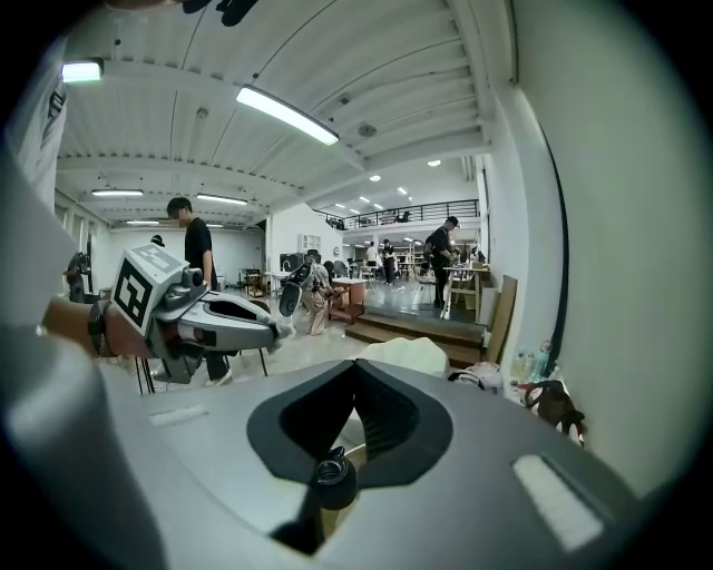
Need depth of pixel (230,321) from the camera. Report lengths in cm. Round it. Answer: I'd say 15 centimeters.
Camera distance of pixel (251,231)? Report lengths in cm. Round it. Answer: Approximately 529 centimeters.
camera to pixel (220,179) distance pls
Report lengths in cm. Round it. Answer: About 271 centimeters.
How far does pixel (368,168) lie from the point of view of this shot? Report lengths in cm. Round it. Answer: About 262 centimeters.
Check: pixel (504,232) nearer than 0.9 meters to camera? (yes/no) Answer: no
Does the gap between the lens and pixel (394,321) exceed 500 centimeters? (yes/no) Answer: no
